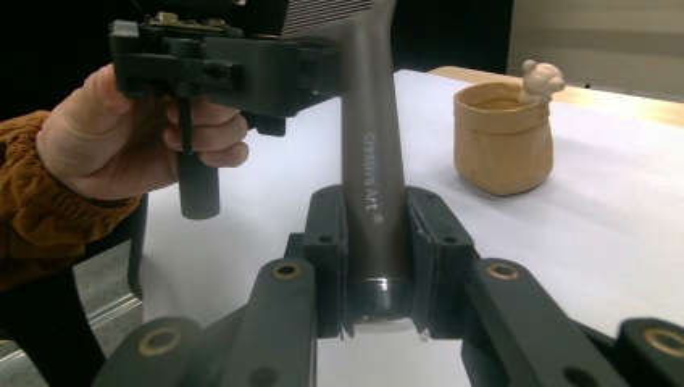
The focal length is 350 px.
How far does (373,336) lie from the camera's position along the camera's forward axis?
0.224 m

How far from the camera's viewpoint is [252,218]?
36.8cm

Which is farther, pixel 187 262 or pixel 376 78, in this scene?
pixel 187 262

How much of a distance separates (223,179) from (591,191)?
0.399 meters

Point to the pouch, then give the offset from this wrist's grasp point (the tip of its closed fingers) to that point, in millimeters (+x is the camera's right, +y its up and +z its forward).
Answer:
(504, 139), offset (121, 49, 167)

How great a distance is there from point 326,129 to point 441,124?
165 millimetres

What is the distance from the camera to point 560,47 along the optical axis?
1412mm

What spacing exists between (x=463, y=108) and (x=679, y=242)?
171mm

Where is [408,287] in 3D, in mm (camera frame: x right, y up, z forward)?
(15, -21, 78)

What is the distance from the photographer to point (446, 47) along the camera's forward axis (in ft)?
3.929

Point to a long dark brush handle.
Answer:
[370, 162]

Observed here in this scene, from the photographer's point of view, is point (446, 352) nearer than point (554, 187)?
Yes

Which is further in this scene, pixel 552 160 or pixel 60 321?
pixel 60 321

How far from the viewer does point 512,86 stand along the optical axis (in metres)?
0.315

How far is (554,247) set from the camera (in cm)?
25.0

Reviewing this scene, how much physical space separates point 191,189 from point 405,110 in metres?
0.373

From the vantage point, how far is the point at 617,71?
4.207 ft

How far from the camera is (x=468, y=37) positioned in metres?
1.223

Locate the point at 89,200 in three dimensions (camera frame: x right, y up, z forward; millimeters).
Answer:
(-168, -5, 232)
